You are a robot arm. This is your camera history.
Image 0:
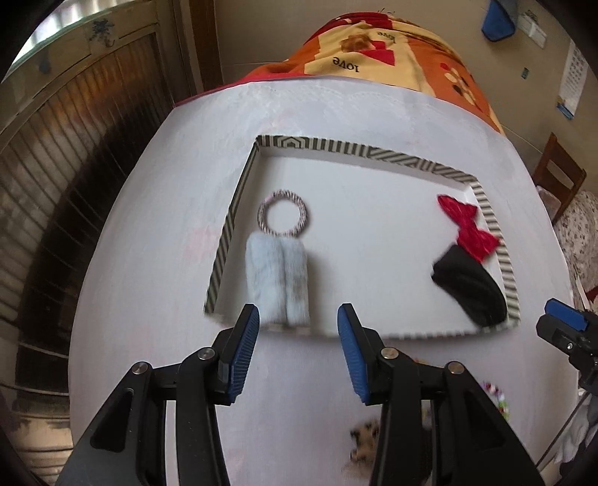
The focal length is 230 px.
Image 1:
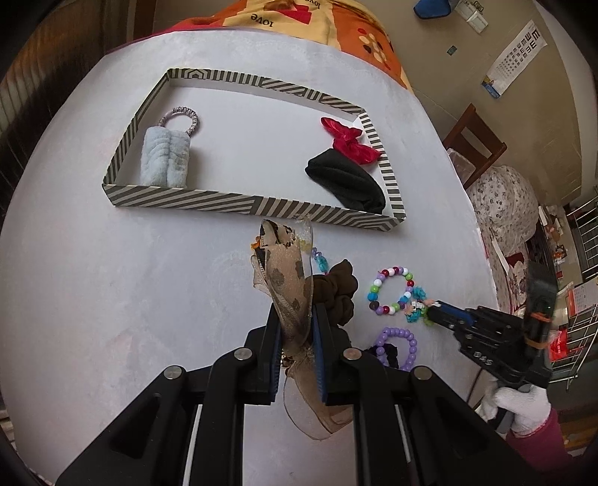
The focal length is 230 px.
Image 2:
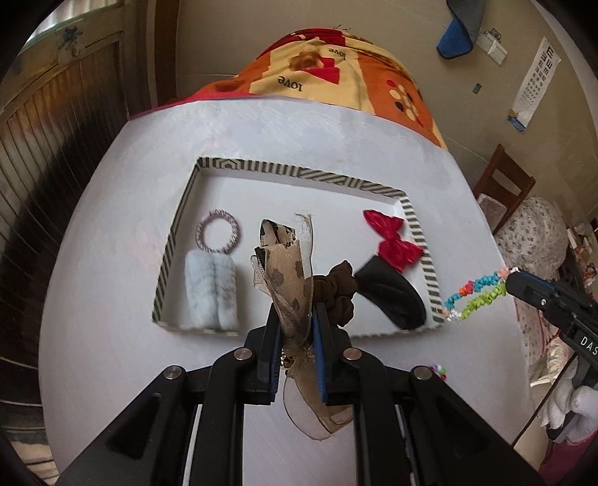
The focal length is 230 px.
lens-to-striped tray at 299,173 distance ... 31.9 centimeters
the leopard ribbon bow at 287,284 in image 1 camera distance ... 10.7 centimeters
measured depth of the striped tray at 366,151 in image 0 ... 27.1 centimeters
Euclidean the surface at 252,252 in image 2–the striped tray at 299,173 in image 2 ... 13.6 centimeters
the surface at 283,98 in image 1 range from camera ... 31.0 centimeters
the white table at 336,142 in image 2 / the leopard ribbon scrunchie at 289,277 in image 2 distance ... 33.9 centimeters
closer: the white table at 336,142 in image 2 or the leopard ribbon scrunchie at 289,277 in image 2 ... the leopard ribbon scrunchie
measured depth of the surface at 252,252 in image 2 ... 26.9 centimeters
